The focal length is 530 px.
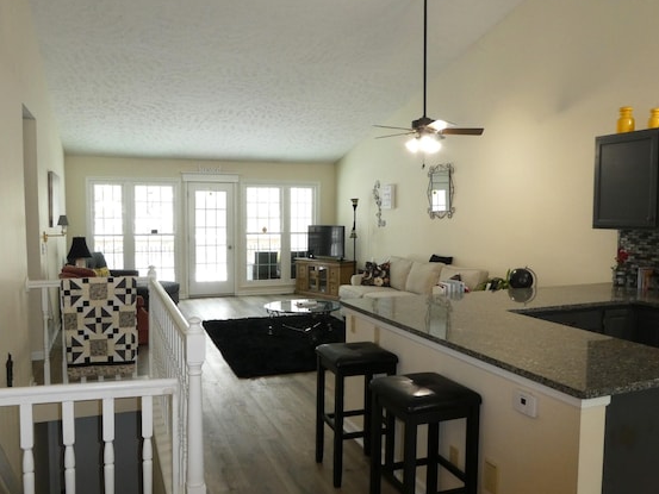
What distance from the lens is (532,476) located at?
80.1 inches

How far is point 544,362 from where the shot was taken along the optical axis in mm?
2078

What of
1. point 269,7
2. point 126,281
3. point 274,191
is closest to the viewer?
point 126,281

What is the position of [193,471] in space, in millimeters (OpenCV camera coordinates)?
(-582, 965, 2232)

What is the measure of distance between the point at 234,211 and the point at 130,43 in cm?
444

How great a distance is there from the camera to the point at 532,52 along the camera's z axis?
17.2 feet

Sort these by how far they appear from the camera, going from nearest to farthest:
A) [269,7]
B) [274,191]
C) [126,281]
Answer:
[126,281], [269,7], [274,191]

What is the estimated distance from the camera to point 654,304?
352 cm

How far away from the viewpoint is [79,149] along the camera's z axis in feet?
26.7

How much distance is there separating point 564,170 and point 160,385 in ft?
13.7

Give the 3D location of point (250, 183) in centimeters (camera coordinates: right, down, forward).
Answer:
(-142, -113, 945)

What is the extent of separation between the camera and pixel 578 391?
69.9 inches

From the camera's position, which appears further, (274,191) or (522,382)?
(274,191)

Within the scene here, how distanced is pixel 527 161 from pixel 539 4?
4.84ft

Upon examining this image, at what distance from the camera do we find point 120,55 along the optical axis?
5.35 meters

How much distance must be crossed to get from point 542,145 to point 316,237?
487cm

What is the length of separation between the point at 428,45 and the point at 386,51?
0.46 metres

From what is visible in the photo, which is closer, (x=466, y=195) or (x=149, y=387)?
(x=149, y=387)

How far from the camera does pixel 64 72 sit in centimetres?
559

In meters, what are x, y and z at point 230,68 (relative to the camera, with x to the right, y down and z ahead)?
(-1.10, -1.98, 5.86)

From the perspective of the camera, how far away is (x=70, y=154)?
836 centimetres

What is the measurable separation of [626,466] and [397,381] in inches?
35.6

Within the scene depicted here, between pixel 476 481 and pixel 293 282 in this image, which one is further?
pixel 293 282
